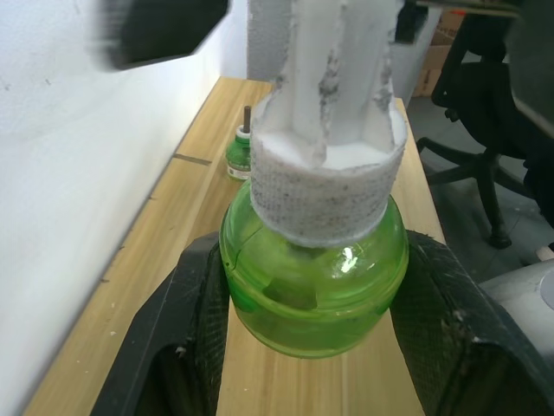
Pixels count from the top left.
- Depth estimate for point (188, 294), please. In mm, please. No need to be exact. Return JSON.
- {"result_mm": 65}
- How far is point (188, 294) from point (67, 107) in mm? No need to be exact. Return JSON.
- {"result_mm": 222}
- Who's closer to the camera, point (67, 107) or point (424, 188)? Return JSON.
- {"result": "point (67, 107)"}
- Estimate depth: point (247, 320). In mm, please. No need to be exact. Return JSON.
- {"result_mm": 79}
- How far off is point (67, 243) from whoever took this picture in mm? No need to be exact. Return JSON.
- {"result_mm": 247}
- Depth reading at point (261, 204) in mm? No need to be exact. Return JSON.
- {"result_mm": 62}
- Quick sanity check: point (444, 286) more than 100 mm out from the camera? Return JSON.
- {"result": false}
